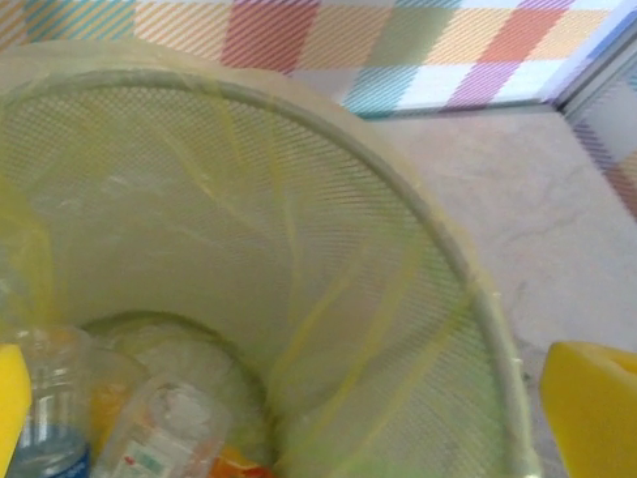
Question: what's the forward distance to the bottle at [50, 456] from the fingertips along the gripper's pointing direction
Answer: about 13.2 centimeters

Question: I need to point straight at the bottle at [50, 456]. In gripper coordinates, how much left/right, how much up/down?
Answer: left: 13.8 centimeters, then down: 21.1 centimeters

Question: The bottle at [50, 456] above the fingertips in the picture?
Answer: no

